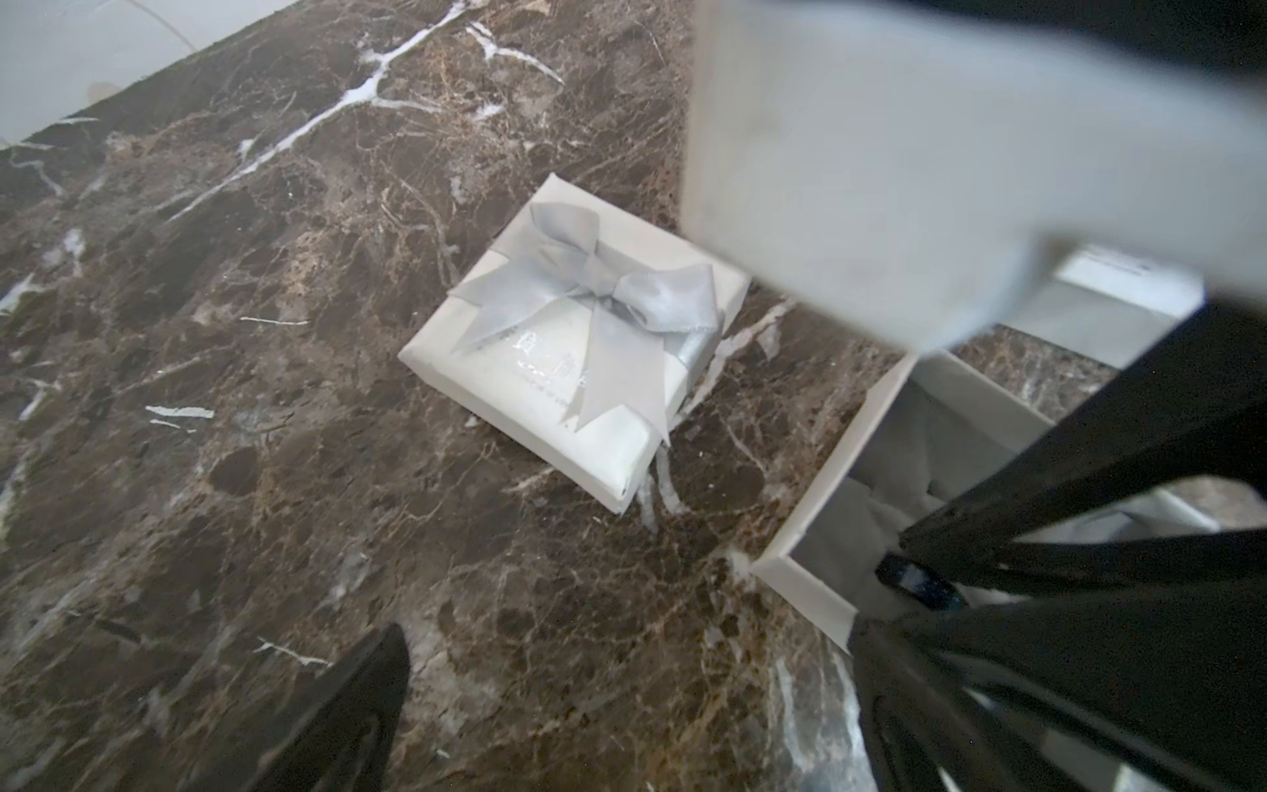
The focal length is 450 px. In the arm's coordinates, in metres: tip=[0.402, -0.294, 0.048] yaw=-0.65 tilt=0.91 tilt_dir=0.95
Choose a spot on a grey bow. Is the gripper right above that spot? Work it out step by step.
Grey bow: at (653, 306)
Going straight down, the gripper lands at: (632, 637)
Gap right in the picture ≈ 0.007 m
Gap up in the picture ≈ 0.075 m
Picture right, in the arm's axes = (cos(yaw), sin(yaw)) = (cos(-0.65), sin(-0.65)) = (0.796, -0.605)
Picture up, in the arm's axes = (-sin(yaw), cos(yaw)) = (0.605, 0.796)
Move = gap right × picture right + gap up × picture up = 0.007 × (0.796, -0.605) + 0.075 × (0.605, 0.796) = (0.051, 0.055) m
New position = tip + move = (0.402, -0.294) + (0.051, 0.055) = (0.453, -0.239) m
Length of the move = √(0.051² + 0.055²) = 0.075 m
Lined up (within 0.02 m)? 0.075 ≥ 0.02, so no
